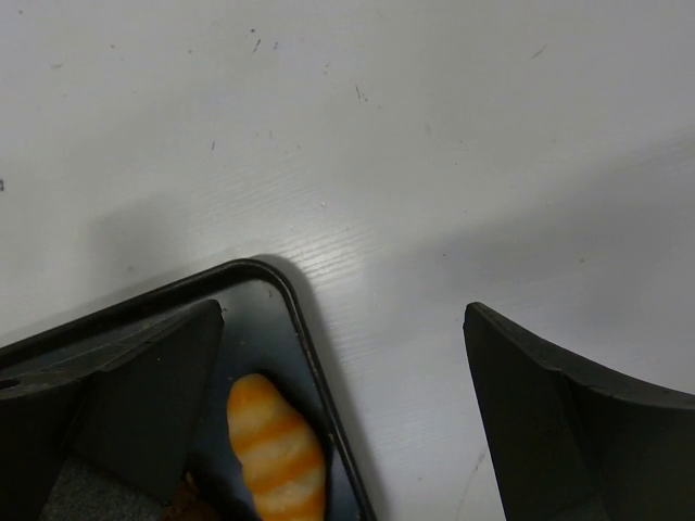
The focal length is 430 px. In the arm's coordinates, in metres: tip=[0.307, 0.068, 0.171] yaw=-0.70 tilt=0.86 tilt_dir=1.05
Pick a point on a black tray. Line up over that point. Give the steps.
Black tray: at (266, 341)
Spot straight below the gripper: (394, 279)
Offset right in the image: about -0.095 m
Offset up in the image: about -0.049 m
Image right, in the arm's axes = (cos(yaw), sin(yaw)) = (cos(-0.70), sin(-0.70)) = (0.765, -0.644)
Image up, in the arm's axes = (-sin(yaw), cos(yaw)) = (0.644, 0.765)
Move = offset right * image right + offset up * image up = -0.095 * (0.765, -0.644) + (-0.049) * (0.644, 0.765) = (-0.104, 0.024) m
Target = tip + move = (0.307, 0.068) + (-0.104, 0.024) = (0.203, 0.092) m
Distance to move = sqrt((-0.104)^2 + 0.024^2) = 0.107 m
Lined up to begin with (within 0.02 m)? 0.107 >= 0.02, so no
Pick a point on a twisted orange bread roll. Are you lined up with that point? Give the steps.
Twisted orange bread roll: at (276, 447)
Spot straight below the gripper: (394, 279)
Offset right in the image: about -0.075 m
Offset up in the image: about -0.114 m
Image right, in the arm's axes = (cos(yaw), sin(yaw)) = (cos(-0.70), sin(-0.70)) = (0.765, -0.644)
Image up, in the arm's axes = (-sin(yaw), cos(yaw)) = (0.644, 0.765)
Move = offset right * image right + offset up * image up = -0.075 * (0.765, -0.644) + (-0.114) * (0.644, 0.765) = (-0.131, -0.039) m
Target = tip + move = (0.307, 0.068) + (-0.131, -0.039) = (0.176, 0.029) m
Distance to move = sqrt((-0.131)^2 + (-0.039)^2) = 0.137 m
Lined up (within 0.02 m)? 0.137 >= 0.02, so no
